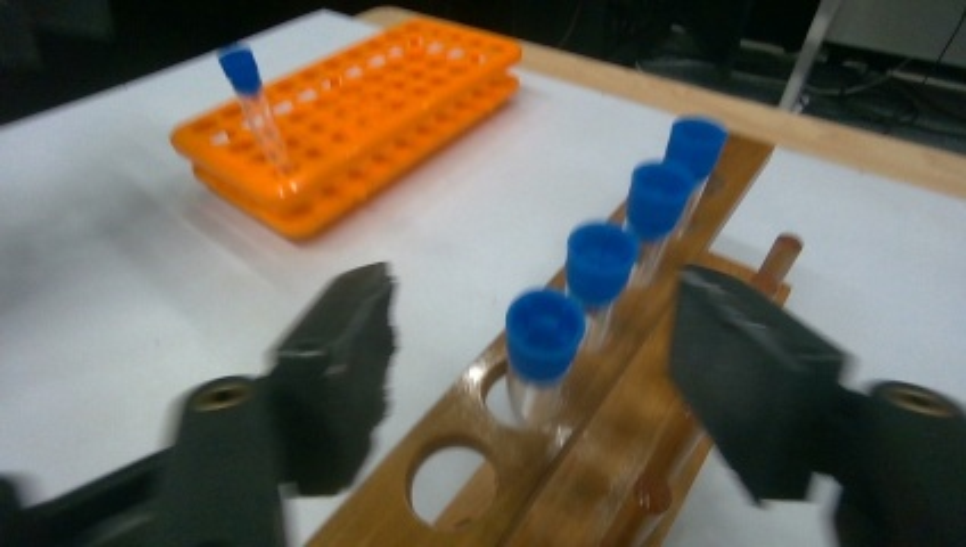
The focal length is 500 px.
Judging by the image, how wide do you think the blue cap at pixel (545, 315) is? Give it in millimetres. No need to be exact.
Maybe 15 mm.
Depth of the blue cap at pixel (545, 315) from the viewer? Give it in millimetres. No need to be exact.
The camera is 105 mm from the blue cap at pixel (545, 315).
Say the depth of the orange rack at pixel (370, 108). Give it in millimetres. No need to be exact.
331 mm, roughly.
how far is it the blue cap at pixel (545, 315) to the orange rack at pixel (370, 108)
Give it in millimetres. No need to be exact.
About 270 mm apart.
